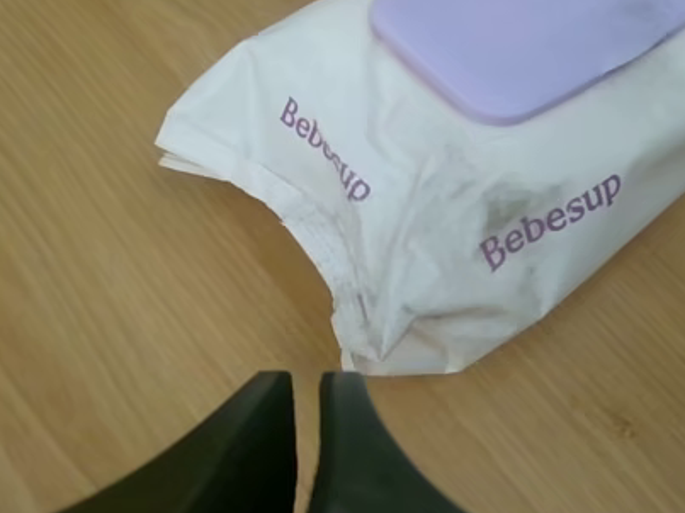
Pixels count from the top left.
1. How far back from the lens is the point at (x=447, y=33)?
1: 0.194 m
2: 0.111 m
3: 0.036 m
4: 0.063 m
1: 0.194 m
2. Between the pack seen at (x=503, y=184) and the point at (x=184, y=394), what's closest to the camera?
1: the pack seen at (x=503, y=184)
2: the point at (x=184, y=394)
1: the pack seen at (x=503, y=184)
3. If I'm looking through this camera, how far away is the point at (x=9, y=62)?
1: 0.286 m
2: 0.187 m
1: 0.286 m
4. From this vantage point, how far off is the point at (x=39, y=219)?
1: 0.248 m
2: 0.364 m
1: 0.248 m
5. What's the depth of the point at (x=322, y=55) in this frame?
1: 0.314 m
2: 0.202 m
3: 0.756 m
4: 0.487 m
2: 0.202 m
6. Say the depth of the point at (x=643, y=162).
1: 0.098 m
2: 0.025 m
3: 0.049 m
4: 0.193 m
4: 0.193 m
